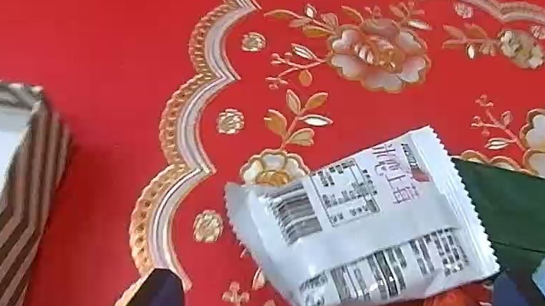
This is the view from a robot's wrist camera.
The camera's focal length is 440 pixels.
What's the actual width across the white packet seen at (x=385, y=224)? [centimeters]
5.2 centimeters.
What's the depth of the white packet seen at (x=385, y=224) in this frame? [centimeters]
14.4 centimeters.
